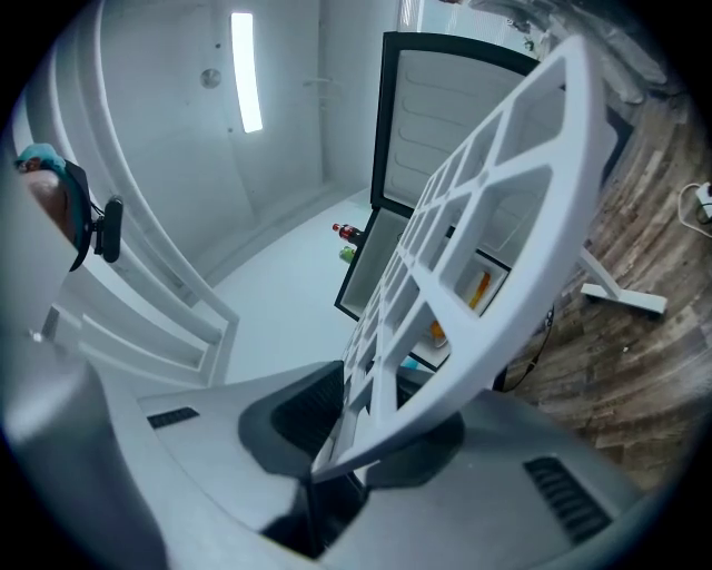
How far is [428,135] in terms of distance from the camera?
25.7 centimetres

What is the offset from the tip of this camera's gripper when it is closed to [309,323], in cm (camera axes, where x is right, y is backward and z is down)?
(-33.3, -103.2, 22.6)

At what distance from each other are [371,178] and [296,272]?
190.7 cm

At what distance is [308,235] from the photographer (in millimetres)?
1720

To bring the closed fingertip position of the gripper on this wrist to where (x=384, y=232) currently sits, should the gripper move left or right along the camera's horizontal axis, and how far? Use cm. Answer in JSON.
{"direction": "right", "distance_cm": 10.3}

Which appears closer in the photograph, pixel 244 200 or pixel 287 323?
pixel 287 323

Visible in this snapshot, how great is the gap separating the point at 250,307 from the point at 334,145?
2542 mm

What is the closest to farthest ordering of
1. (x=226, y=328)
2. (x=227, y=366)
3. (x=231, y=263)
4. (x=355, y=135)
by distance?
(x=227, y=366), (x=226, y=328), (x=231, y=263), (x=355, y=135)

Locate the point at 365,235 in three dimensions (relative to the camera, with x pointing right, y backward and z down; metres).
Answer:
(0.023, -0.527, -0.155)

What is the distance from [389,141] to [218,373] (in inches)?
61.35

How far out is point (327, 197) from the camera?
2.455 meters

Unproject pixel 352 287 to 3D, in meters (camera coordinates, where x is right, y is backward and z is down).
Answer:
(-0.023, -0.616, 0.015)

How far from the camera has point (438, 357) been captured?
513mm

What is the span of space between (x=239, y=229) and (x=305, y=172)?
51.78 inches

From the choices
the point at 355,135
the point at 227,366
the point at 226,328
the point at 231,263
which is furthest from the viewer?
the point at 355,135

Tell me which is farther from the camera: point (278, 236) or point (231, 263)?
point (278, 236)

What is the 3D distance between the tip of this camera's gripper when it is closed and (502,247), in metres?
0.367

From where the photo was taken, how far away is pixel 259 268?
4.744 ft

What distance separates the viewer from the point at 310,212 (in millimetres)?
2209

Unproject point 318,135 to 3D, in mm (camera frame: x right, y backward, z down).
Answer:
(-590, -2000, -2221)

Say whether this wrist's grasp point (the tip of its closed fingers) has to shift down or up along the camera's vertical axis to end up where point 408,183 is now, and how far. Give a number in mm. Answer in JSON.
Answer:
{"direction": "up", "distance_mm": 292}

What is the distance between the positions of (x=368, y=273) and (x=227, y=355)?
118.8 centimetres

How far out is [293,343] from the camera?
3.458 feet

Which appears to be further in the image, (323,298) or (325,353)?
(323,298)

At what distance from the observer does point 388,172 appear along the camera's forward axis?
1.185 ft

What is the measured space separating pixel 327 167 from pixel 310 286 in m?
2.300

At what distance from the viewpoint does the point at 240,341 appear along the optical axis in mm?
1053
